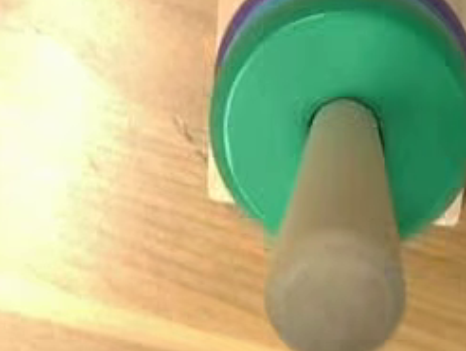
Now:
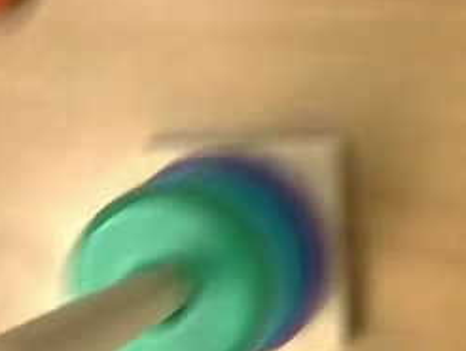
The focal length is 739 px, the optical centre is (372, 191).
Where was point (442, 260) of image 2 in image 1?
out of view
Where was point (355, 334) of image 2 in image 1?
out of view
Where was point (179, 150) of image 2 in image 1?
out of view
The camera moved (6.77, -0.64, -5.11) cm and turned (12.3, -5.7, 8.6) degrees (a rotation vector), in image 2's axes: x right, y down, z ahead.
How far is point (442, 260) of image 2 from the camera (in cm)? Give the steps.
Match in image 1: out of view, so can't triangulate
Estimated depth: about 29.9 cm
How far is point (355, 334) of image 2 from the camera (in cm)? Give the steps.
Match in image 1: out of view, so can't triangulate
Estimated depth: about 30.3 cm
